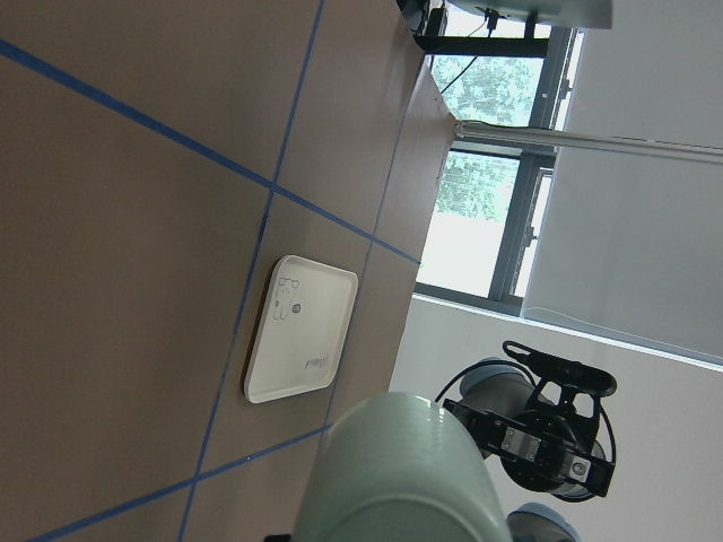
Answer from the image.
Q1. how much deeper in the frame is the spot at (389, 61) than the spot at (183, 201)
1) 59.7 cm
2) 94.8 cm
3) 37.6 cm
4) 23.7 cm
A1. 3)

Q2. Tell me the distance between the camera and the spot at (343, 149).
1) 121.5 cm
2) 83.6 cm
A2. 2)

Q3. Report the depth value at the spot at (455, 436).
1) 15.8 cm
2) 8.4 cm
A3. 1)

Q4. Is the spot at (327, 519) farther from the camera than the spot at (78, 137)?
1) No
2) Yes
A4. 1)

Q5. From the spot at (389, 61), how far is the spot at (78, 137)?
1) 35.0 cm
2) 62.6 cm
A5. 2)

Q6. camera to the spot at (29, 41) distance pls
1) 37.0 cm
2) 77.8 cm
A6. 1)

